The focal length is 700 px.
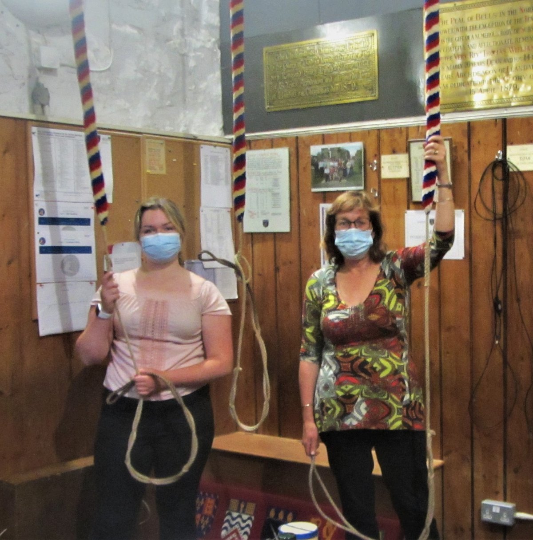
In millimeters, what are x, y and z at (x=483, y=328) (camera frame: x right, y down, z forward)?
(823, 223, 2645)

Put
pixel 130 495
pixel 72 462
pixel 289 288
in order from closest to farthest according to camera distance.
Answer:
pixel 130 495, pixel 72 462, pixel 289 288

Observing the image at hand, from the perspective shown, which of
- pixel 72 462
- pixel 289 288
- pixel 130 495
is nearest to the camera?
pixel 130 495

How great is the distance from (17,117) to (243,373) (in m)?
1.46

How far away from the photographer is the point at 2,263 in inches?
91.9

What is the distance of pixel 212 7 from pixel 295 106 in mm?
642

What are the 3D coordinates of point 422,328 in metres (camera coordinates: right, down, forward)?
(0.62, 0.23, 2.77)

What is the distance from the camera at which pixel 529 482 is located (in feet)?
8.47

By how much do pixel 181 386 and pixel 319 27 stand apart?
1703 mm

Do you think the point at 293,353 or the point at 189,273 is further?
the point at 293,353

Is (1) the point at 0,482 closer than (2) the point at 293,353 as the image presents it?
Yes

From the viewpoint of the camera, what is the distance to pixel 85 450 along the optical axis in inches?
102

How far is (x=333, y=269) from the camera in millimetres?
2100

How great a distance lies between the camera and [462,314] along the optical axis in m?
2.68

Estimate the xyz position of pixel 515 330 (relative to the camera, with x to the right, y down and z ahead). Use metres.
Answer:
(0.93, 0.22, 2.59)

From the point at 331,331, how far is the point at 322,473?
3.15 ft

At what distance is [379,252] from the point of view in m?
2.06

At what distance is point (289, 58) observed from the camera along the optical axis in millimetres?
3002

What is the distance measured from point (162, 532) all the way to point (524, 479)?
4.54 ft

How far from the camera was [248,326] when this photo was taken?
316 cm

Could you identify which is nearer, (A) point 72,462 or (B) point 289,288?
(A) point 72,462

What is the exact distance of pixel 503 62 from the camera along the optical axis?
2.56 metres

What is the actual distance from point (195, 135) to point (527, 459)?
1847 mm
